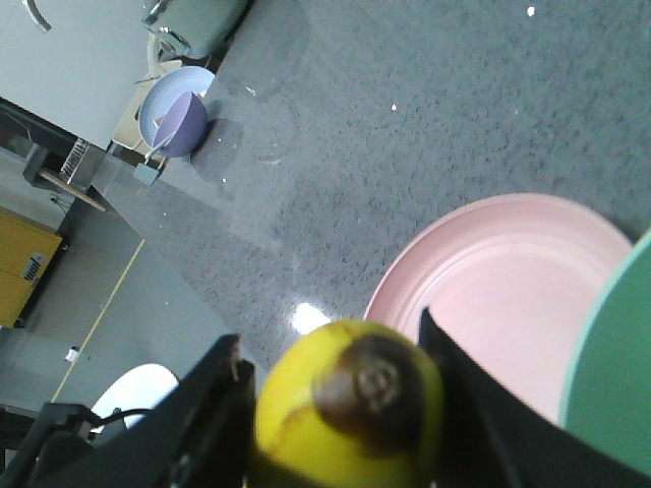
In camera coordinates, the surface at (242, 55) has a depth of 99.4 centimetres.
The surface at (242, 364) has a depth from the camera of 11.2 centimetres.
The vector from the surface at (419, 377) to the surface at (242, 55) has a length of 99.7 centimetres.
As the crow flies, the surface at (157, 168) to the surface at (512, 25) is 91.4 centimetres.
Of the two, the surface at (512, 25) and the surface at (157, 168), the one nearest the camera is the surface at (512, 25).
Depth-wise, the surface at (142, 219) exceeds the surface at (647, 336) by 82.3 centimetres.
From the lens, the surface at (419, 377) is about 8.6 centimetres away.
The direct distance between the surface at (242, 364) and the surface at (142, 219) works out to 96.4 centimetres.
